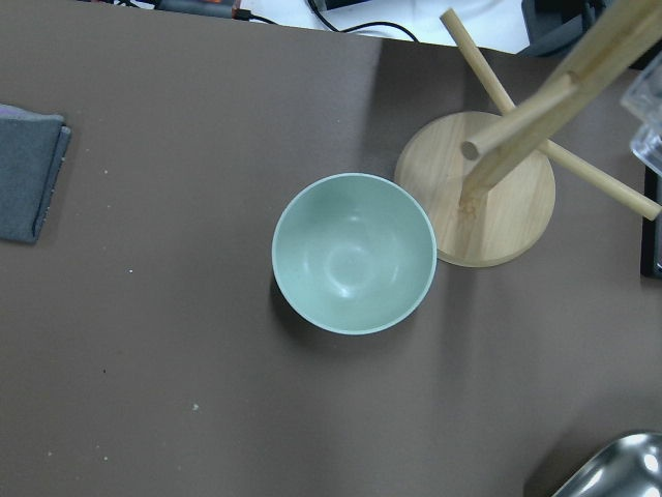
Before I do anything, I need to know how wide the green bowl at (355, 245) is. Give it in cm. 13.4
